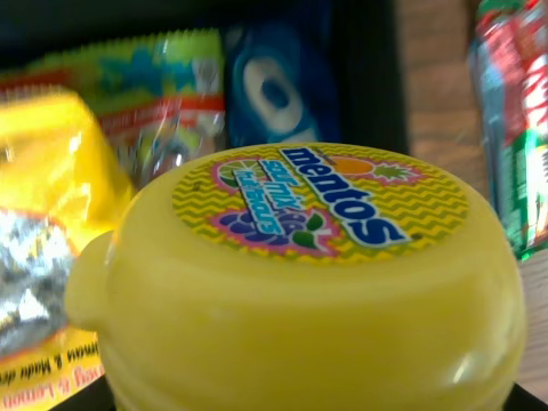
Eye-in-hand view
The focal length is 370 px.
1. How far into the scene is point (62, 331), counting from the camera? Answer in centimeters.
Estimated at 13.5 cm.
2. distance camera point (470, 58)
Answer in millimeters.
I'd say 186 mm.
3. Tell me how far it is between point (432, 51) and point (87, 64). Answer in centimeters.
Looks like 16.1 cm.
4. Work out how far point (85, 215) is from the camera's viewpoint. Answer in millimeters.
Point (85, 215) sits about 114 mm away.
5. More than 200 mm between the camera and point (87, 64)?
nope
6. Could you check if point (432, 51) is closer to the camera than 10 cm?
nope
